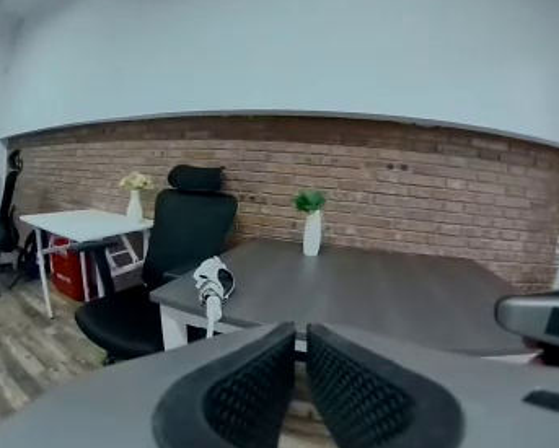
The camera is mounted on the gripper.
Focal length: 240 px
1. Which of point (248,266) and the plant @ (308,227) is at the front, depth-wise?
point (248,266)
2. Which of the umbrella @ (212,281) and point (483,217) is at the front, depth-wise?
umbrella @ (212,281)
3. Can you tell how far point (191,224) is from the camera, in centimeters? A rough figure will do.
130
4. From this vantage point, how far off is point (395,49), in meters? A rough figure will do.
0.95
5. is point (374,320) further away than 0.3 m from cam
yes
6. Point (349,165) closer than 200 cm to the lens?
yes
